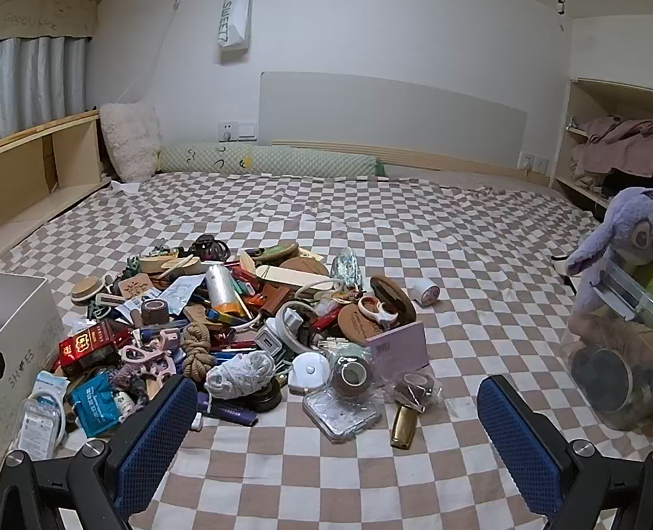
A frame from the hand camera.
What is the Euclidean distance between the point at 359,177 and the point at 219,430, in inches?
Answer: 39.4 inches.
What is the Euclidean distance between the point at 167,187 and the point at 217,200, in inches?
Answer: 9.4 inches.
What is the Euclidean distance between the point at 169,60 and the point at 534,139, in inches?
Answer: 65.4 inches.
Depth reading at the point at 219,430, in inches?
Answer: 12.9 inches.
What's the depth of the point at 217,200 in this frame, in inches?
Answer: 38.3 inches.
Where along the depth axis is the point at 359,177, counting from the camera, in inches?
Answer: 45.6 inches.
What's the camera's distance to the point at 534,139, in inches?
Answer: 48.9 inches.
